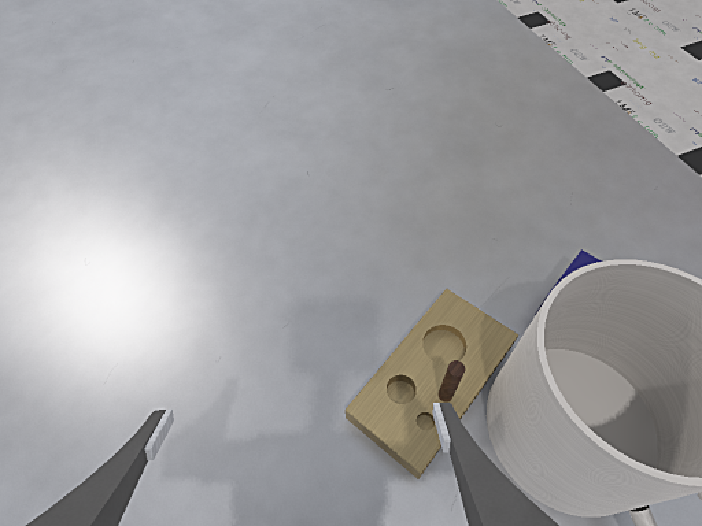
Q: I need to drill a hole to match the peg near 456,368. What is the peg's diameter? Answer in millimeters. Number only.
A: 9
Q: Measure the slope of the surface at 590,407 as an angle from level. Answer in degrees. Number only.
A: 0
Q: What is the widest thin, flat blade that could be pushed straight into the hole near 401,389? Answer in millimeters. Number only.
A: 18
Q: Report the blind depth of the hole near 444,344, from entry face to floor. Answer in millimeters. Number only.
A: 8
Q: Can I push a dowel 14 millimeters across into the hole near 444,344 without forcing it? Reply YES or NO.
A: YES
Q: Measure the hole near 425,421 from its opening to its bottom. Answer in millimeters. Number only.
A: 6
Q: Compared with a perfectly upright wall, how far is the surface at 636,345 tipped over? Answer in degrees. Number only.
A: 0
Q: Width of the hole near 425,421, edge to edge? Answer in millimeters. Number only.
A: 11
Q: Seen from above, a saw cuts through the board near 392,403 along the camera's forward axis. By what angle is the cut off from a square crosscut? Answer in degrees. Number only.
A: 50
